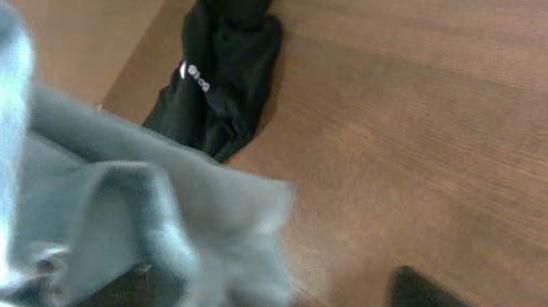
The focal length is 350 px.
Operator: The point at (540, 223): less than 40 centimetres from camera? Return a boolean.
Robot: true
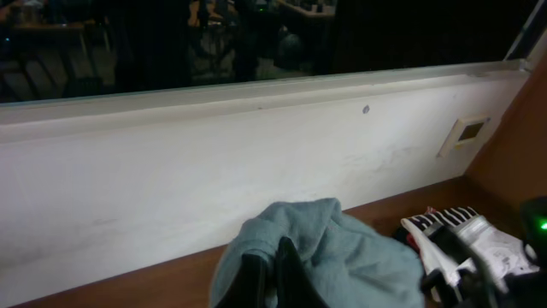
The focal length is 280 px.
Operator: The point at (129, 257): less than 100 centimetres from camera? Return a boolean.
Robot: true
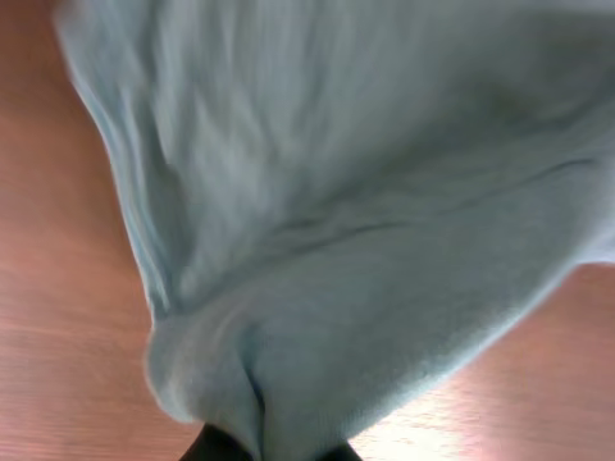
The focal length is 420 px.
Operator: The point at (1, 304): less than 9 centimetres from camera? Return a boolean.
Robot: false
